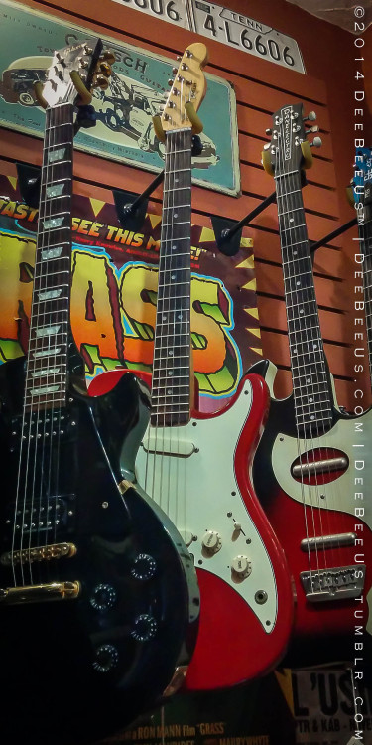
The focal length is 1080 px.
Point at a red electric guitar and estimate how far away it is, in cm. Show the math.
Position in the image: (203, 446)
Endpoints: (188, 49), (238, 679)
Apparent size = √((238 − 188)² + (679 − 49)²) = 632 px
Actual size ≈ 90.9 cm
Distance = focal length × actual size ÷ apparent size = 1080 × 90.9 ÷ 632 = 155.3 cm
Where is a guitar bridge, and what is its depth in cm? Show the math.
Position in the image: (333, 583)
Endpoints: (304, 587), (364, 579)
Apparent size = √((364 − 304)² + (587 − 579)²) = 61 px
Actual size ≈ 9.0 cm
Distance = focal length × actual size ÷ apparent size = 1080 × 9.0 ÷ 61 = 159.3 cm
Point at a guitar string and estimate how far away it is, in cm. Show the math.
Position in the image: (29, 432)
Endpoints: (25, 583), (45, 138)
Apparent size = √((45 − 25)² + (583 − 138)²) = 445 px
Actual size ≈ 60.6 cm
Distance = focal length × actual size ÷ apparent size = 1080 × 60.6 ÷ 445 = 147.1 cm
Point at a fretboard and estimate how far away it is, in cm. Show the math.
Position in the image: (52, 267)
Endpoints: (46, 407), (61, 106)
Apparent size = √((61 − 46)² + (407 − 106)²) = 301 px
Actual size ≈ 45.2 cm
Distance = focal length × actual size ÷ apparent size = 1080 × 45.2 ÷ 301 = 162.2 cm
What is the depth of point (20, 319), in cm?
177.2
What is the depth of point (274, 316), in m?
2.13
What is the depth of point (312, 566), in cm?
161.3
